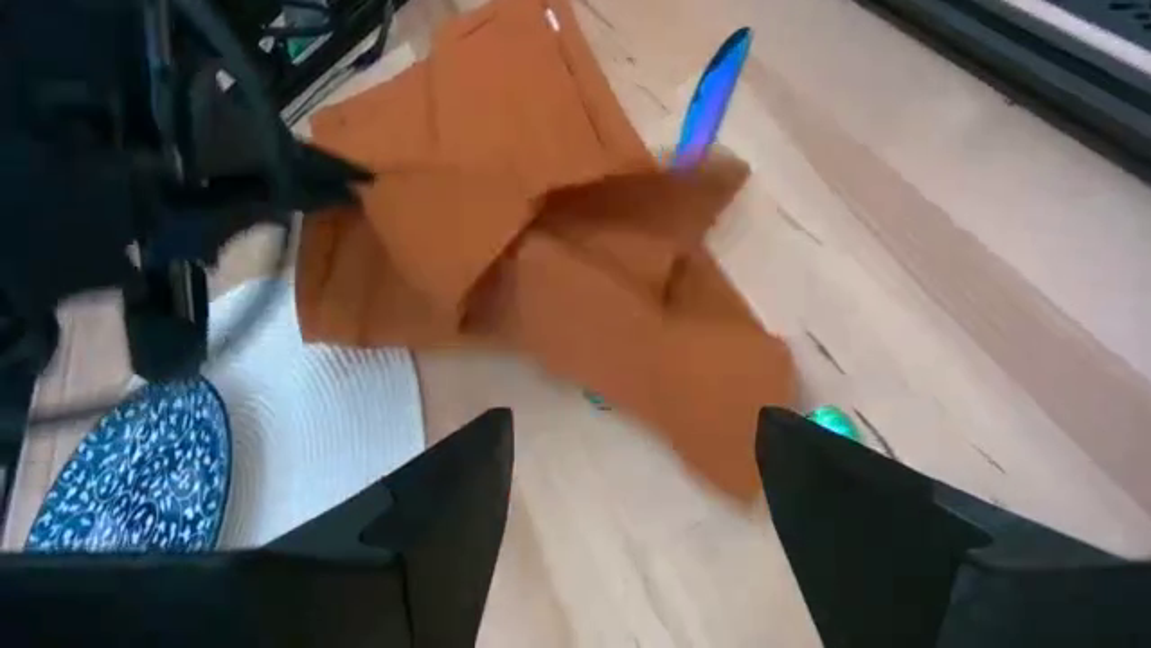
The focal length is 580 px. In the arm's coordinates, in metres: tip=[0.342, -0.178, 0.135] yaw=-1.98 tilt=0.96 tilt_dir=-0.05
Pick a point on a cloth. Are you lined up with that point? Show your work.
Cloth: at (493, 107)
Where the gripper would land if lowered straight down: (772, 537)
Error right in the picture: about -0.132 m
Error up in the picture: about 0.277 m
Picture right, in the arm's axes = (cos(yaw), sin(yaw)) = (cos(-1.98), sin(-1.98)) = (-0.398, -0.917)
Picture up, in the arm's axes = (-sin(yaw), cos(yaw)) = (0.917, -0.398)
Move = error right * picture right + error up * picture up = -0.132 * (-0.398, -0.917) + 0.277 * (0.917, -0.398) = (0.307, 0.011) m
New position = tip + move = (0.342, -0.178) + (0.307, 0.011) = (0.649, -0.167) m
Length of the move = sqrt(0.307^2 + 0.011^2) = 0.307 m
Lined up (within 0.02 m)? 0.307 >= 0.02, so no
